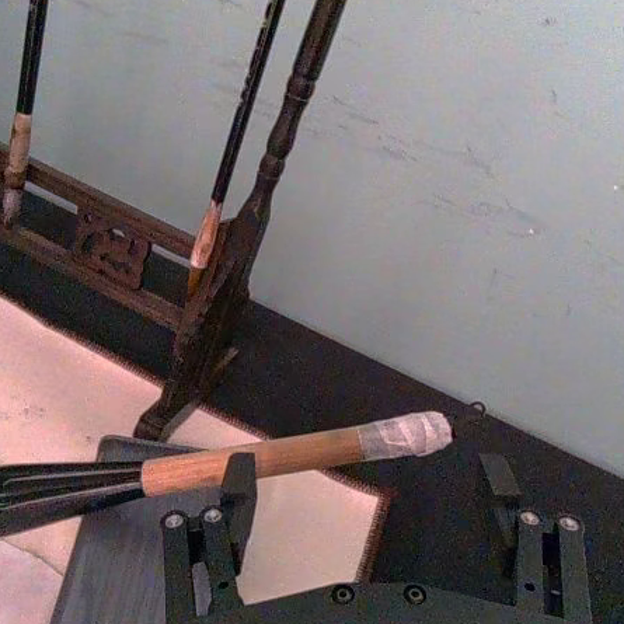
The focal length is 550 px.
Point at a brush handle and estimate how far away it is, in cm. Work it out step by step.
Location: (418, 435)
Edges: (142, 476), (451, 429)
Size in the image = √((451 − 142)² + (476 − 429)²) = 313 px
Real size ≈ 11.4 cm
Depth = focal length × real size ÷ size in the image = 550 × 11.4 ÷ 313 = 20.0 cm
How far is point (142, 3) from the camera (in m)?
0.435
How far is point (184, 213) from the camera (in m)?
0.489
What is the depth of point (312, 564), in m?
0.280
